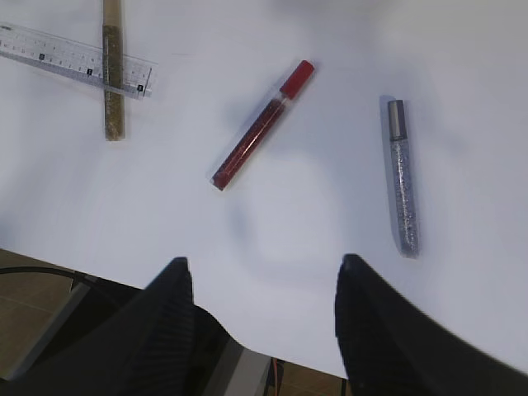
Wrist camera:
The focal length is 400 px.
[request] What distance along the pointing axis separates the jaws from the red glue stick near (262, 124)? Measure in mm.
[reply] roughly 230 mm
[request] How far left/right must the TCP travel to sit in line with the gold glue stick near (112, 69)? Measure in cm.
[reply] left 12.3 cm
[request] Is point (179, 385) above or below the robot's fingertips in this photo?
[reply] below
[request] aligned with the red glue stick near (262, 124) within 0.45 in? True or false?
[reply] false
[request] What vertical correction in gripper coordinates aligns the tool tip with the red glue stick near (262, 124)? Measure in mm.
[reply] down 23 mm
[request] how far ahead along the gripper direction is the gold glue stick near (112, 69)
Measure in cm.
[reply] roughly 26.4 cm
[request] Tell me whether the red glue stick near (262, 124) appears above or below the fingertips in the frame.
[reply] above
